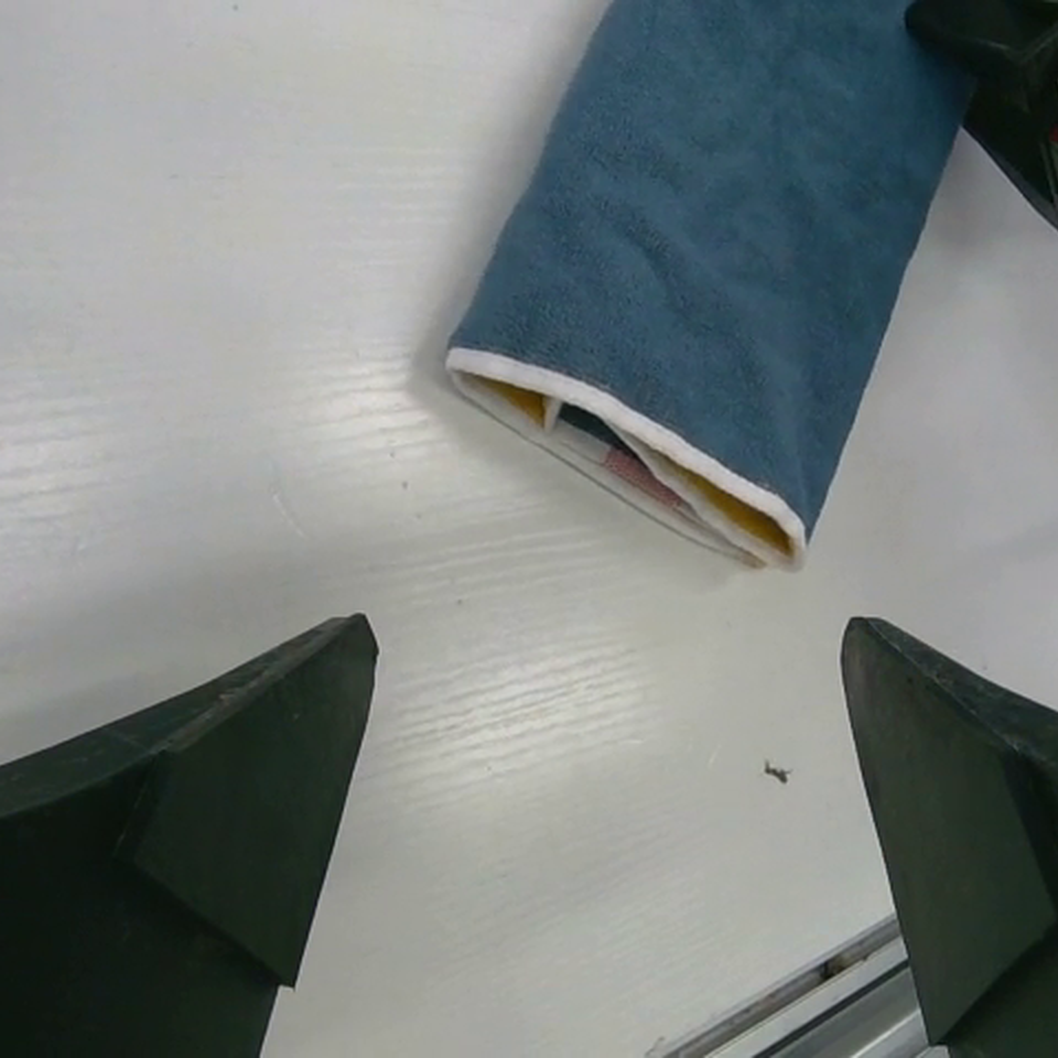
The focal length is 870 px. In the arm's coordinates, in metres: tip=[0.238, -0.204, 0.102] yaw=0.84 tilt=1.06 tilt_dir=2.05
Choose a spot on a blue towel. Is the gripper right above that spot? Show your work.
Blue towel: pixel (675, 325)
Going straight down, the gripper lands at: (434, 623)
Error right in the image ~ 0.055 m
Error up in the image ~ 0.080 m
Image right, in the arm's axes = (cos(yaw), sin(yaw)) = (cos(0.84), sin(0.84)) = (0.667, 0.745)
Image up, in the arm's axes = (-sin(yaw), cos(yaw)) = (-0.745, 0.667)
Move = error right * image right + error up * image up = 0.055 * (0.667, 0.745) + 0.080 * (-0.745, 0.667) = (-0.023, 0.094) m
Goal = tip + move = (0.238, -0.204) + (-0.023, 0.094) = (0.215, -0.110) m
Length of the move = sqrt((-0.023)**2 + 0.094**2) = 0.097 m
Lined up (within 0.02 m)? 0.097 >= 0.02, so no
